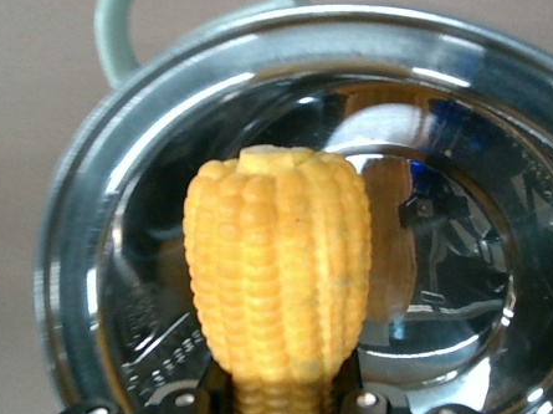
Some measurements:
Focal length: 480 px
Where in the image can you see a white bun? No white bun in view
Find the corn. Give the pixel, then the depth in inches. 276,264, 4.4 inches
